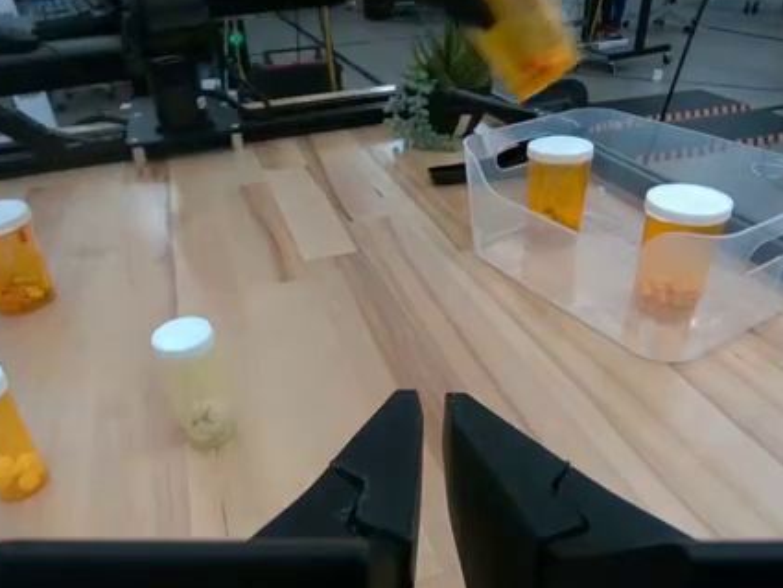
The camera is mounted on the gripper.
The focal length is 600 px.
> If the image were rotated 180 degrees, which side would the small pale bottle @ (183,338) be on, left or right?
right
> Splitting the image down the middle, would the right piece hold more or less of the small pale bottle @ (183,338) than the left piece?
less
